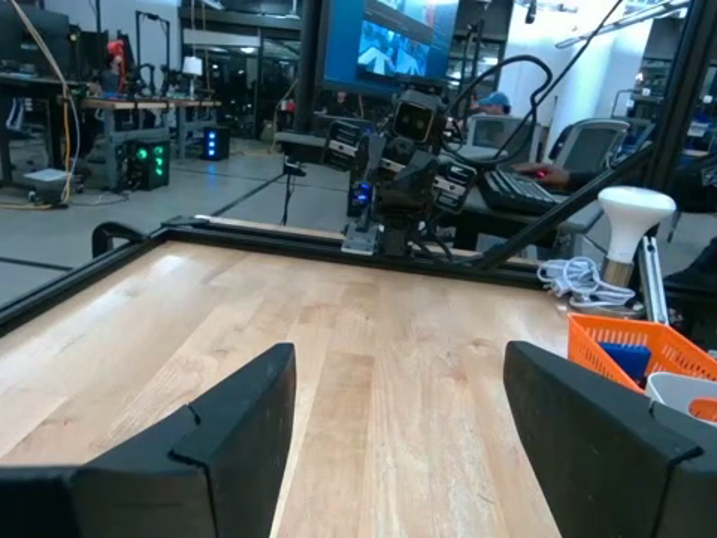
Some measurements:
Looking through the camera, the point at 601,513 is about 7.2 cm away.
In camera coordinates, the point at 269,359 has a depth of 9.5 cm.
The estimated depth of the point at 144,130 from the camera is 470.9 cm.
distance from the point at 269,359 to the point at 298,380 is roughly 35.6 cm
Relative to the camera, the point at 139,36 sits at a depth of 456.2 cm.
